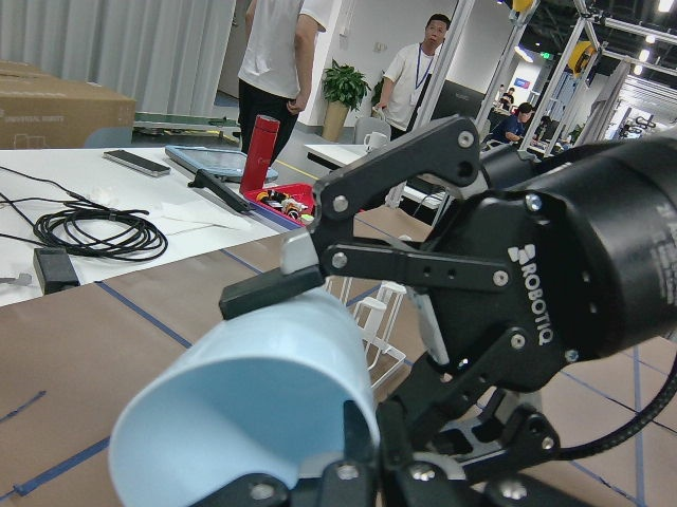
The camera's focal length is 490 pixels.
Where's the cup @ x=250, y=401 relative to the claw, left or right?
From what I can see, left.

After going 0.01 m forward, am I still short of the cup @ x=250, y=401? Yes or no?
Yes

